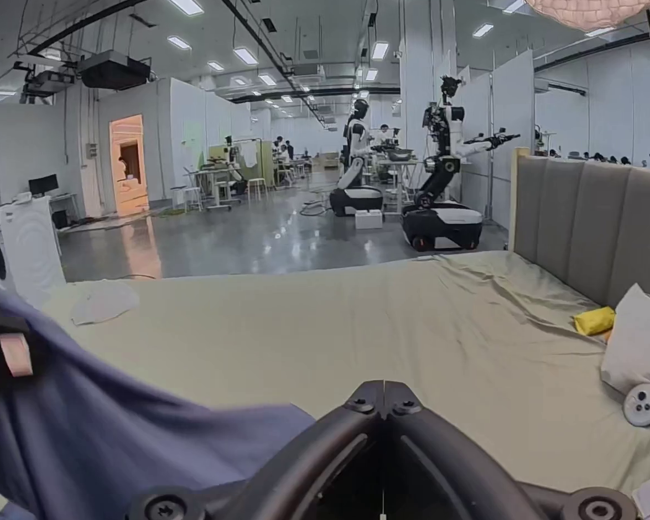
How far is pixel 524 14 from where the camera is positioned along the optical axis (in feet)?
14.833

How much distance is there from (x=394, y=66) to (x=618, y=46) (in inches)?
203.98

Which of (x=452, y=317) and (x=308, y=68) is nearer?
(x=452, y=317)

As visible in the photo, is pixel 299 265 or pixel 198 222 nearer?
pixel 299 265

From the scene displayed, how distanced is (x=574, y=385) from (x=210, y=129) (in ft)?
25.704

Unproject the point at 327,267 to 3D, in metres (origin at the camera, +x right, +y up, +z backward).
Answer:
(0.020, -0.059, -2.507)

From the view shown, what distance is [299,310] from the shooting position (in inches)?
30.21

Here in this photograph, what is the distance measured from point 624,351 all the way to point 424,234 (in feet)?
7.203

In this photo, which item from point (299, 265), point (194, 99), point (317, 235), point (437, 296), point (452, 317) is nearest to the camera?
point (452, 317)

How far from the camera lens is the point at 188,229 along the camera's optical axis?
437.7 cm

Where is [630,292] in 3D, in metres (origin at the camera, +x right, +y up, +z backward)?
(0.581, -0.074, -0.405)

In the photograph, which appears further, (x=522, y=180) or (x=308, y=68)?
(x=308, y=68)

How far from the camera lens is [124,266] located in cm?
310.3

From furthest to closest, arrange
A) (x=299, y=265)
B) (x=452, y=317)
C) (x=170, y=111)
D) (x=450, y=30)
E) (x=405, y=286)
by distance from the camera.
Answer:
1. (x=170, y=111)
2. (x=450, y=30)
3. (x=299, y=265)
4. (x=405, y=286)
5. (x=452, y=317)

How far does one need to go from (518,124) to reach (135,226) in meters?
5.832

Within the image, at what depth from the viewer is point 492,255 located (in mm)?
969

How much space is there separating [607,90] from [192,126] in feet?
31.539

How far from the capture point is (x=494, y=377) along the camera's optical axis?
0.447m

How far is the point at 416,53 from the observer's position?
480.2 cm

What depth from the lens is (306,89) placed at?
263.23 inches

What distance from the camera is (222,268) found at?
2778 millimetres

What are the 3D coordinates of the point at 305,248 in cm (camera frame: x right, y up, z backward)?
(-19.7, 11.5, -308.6)

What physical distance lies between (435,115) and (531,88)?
2.819 ft
